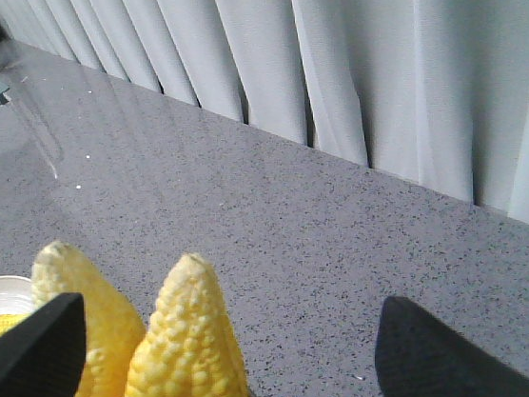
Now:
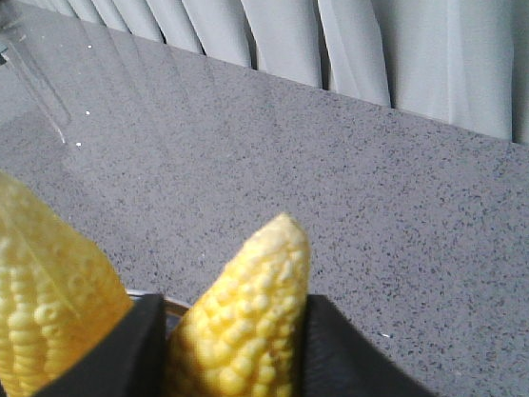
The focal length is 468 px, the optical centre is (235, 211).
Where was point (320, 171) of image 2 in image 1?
[304, 223]
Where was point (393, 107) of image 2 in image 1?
[370, 166]
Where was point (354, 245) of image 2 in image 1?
[333, 293]
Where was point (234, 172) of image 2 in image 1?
[226, 220]
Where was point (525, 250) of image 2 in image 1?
[482, 303]
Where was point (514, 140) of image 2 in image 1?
[475, 202]
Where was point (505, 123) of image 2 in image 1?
[467, 186]
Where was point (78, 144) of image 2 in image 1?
[78, 187]
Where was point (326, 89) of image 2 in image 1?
[311, 146]
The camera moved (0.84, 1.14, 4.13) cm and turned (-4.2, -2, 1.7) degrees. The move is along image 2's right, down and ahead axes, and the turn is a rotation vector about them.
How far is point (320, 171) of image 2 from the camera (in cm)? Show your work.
In image 1: (304, 223)
Lens distortion: small
With the camera's turn undone = (304, 223) rotated by (4.2, 2, -1.7) degrees = (321, 186)
Parallax in y = 186 - 171 = 15 px
Pixels from centre = 186 - 211 = -25 px
Depth = (focal length × move down - pixels from centre × move ahead) / parallax = (468 × 1.14 - (-25) × 4.13) / 15 = (533.52 - (-103.25)) / 15 = 636.77 / 15 = 42.5 cm
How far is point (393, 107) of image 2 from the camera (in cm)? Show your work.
In image 1: (370, 166)
Lens distortion: small
With the camera's turn undone = (370, 166) rotated by (4.2, 2, -1.7) degrees = (387, 126)
Parallax in y = 126 - 107 = 19 px
Pixels from centre = 126 - 211 = -85 px
Depth = (focal length × move down - pixels from centre × move ahead) / parallax = (468 × 1.14 - (-85) × 4.13) / 19 = (533.52 - (-351.05)) / 19 = 884.57 / 19 = 46.6 cm
